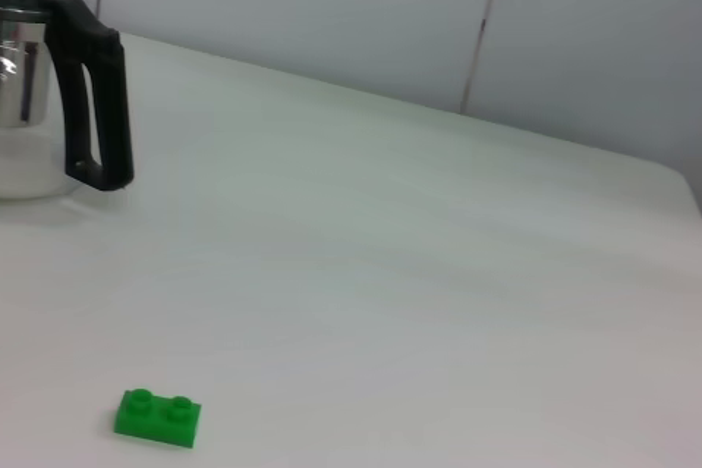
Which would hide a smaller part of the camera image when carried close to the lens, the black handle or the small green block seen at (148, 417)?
the small green block
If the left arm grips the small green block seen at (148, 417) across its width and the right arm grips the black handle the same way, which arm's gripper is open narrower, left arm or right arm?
left arm
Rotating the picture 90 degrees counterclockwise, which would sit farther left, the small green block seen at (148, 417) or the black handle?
the black handle
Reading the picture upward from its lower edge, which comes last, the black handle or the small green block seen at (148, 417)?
the black handle
